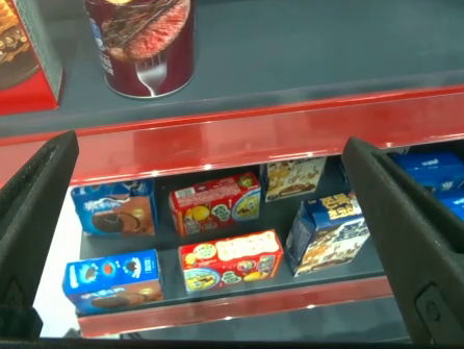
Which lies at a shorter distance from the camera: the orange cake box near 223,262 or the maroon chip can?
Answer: The maroon chip can is closer.
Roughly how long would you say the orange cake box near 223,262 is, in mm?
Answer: 132 millimetres, roughly.
